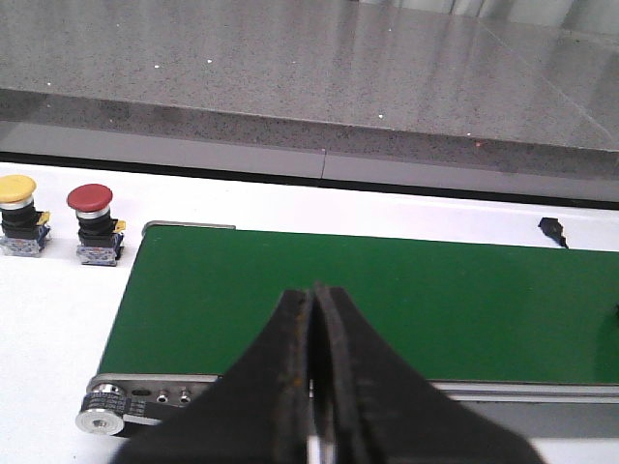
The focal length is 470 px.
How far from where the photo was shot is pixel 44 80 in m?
0.561

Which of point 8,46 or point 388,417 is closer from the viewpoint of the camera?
point 388,417

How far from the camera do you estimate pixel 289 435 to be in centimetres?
6.0

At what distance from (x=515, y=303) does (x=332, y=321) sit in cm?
34.8

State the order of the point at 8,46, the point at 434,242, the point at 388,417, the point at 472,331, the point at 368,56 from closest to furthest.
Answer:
the point at 388,417 → the point at 472,331 → the point at 434,242 → the point at 8,46 → the point at 368,56

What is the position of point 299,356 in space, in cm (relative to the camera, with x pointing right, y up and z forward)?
(-0.2, -2.6, 8.3)

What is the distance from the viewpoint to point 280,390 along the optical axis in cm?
7.0

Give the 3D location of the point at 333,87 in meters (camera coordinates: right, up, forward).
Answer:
(0.032, 0.172, 0.662)

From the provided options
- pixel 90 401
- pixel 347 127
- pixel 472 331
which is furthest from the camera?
pixel 347 127

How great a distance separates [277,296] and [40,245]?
0.835 feet

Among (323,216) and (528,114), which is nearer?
(323,216)

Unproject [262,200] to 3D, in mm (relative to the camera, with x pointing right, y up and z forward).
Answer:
(-60, 12, 591)

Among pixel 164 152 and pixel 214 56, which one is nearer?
pixel 164 152

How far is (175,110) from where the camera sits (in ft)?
1.818

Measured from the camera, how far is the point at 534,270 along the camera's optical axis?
0.437 m

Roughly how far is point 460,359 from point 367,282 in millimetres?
94

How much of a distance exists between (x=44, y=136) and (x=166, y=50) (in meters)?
0.213

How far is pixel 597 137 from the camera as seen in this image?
62.9cm

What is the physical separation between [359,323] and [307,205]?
49.6 cm

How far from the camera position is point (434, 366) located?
1.109 ft

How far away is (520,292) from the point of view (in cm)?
41.1

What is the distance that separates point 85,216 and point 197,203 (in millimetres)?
155

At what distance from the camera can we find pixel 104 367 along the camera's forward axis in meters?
0.305
